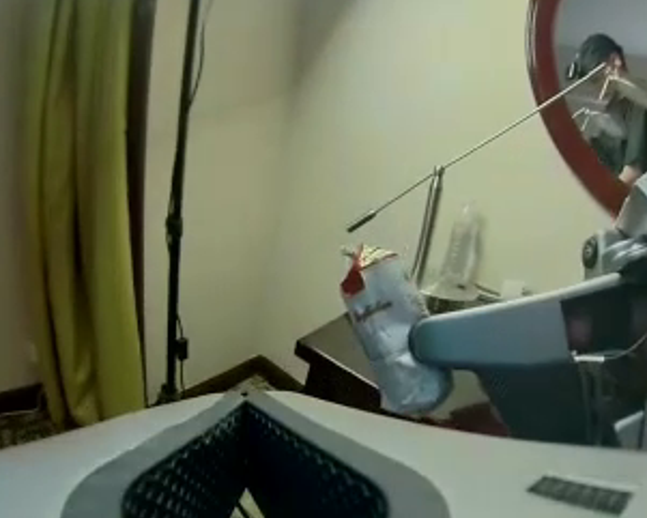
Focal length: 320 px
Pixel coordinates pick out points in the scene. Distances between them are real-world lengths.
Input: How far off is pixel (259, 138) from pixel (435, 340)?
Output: ~41.0in.
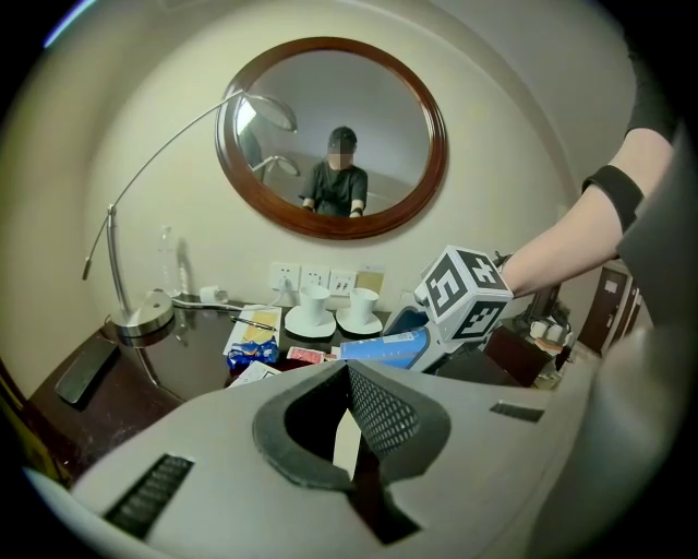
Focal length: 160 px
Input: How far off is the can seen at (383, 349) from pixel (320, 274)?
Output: ~13.6in.
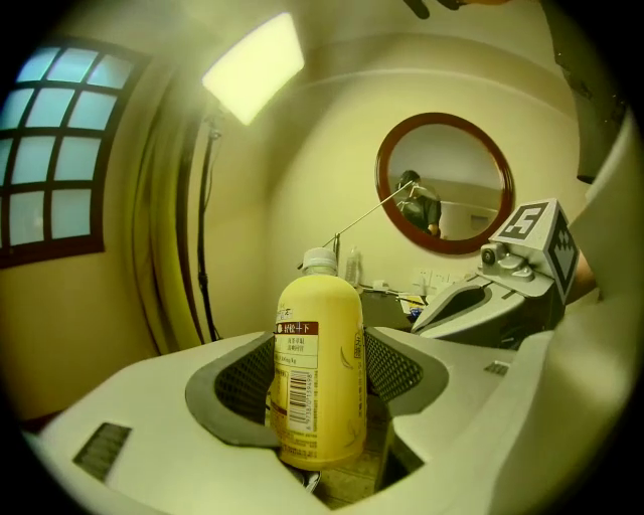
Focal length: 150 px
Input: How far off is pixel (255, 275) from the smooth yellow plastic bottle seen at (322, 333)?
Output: ~43.4in.
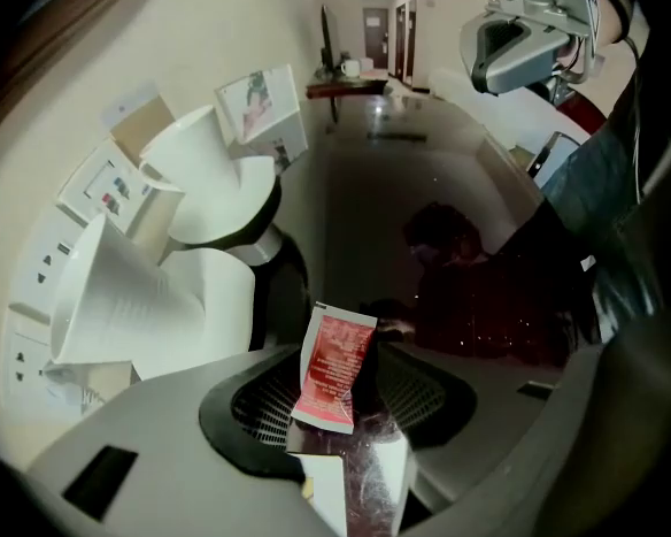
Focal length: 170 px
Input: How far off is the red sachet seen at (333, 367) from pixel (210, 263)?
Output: ~4.6in.
